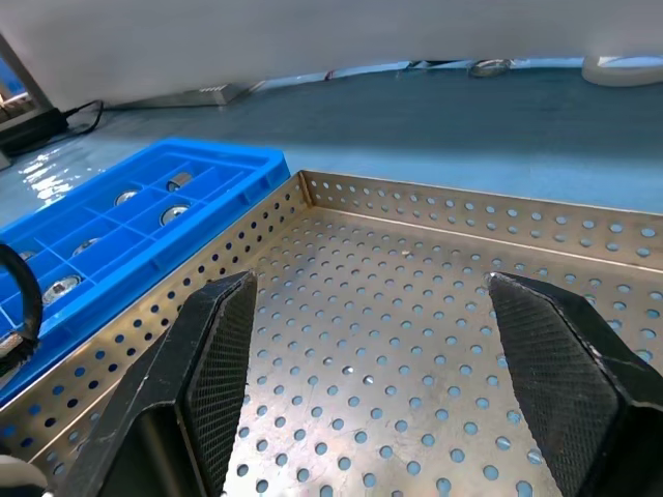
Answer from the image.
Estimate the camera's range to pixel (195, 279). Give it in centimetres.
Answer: approx. 30.3 centimetres
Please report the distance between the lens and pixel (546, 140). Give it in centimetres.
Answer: approx. 36.1 centimetres
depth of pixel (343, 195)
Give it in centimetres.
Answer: approx. 34.4 centimetres
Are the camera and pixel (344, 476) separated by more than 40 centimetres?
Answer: no
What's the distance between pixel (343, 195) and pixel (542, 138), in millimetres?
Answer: approx. 190 millimetres
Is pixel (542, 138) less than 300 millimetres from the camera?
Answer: no
